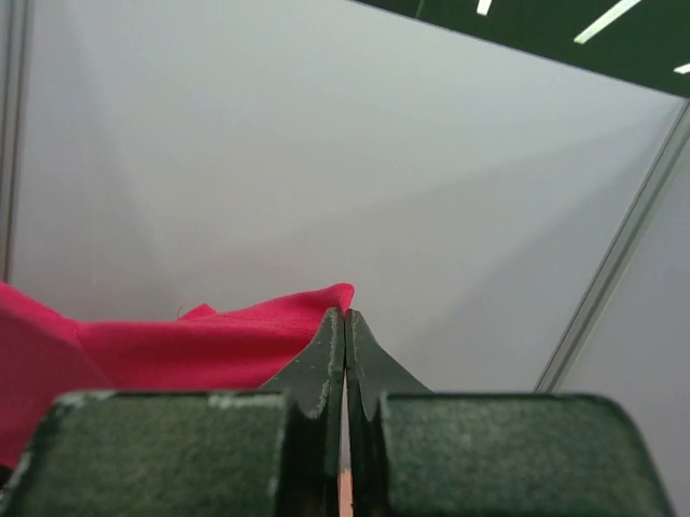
point (122, 203) camera distance: 0.889 m
closer to viewer point (137, 204) vs point (414, 170): point (414, 170)
point (652, 379) z-depth: 0.725 m
